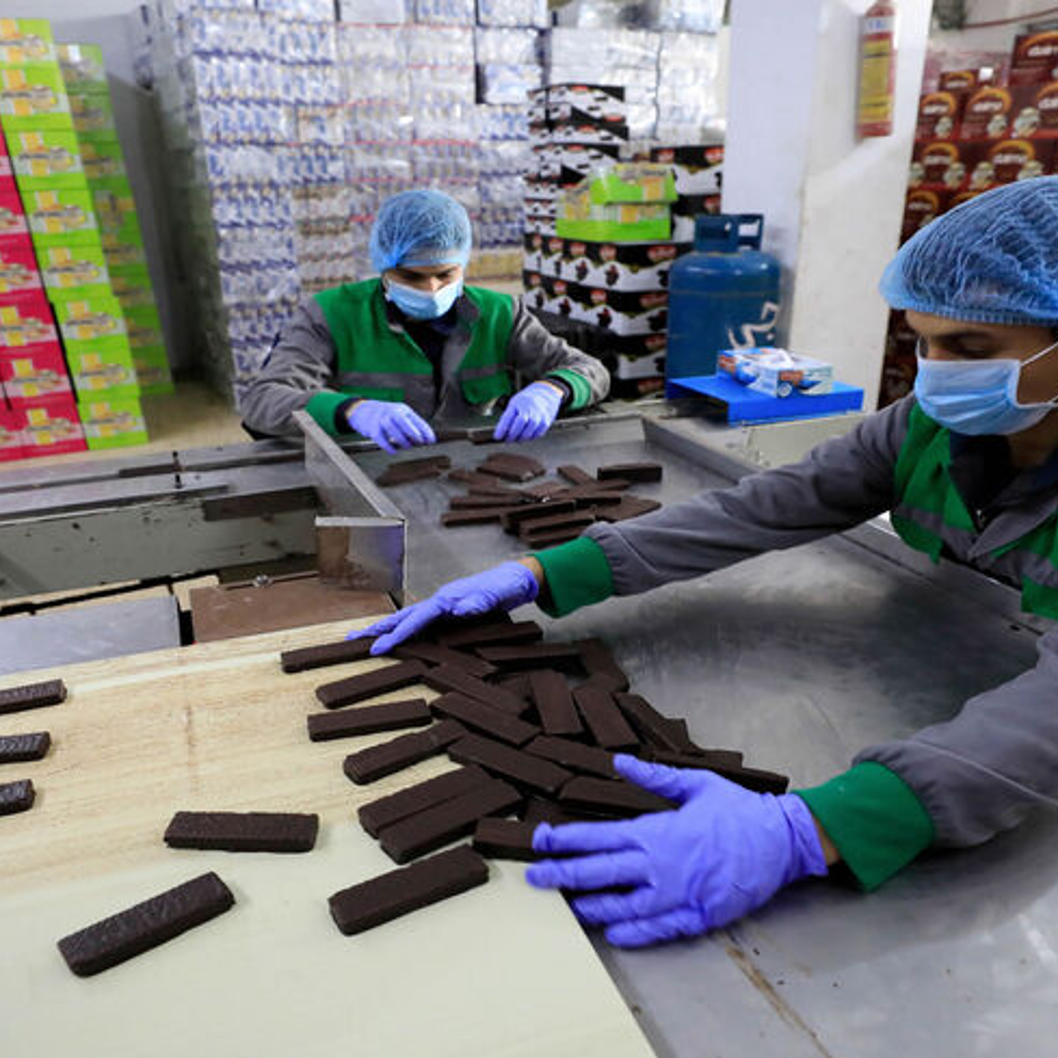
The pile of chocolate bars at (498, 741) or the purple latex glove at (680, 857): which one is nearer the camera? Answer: The purple latex glove
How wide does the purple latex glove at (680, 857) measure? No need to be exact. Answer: About 11 cm
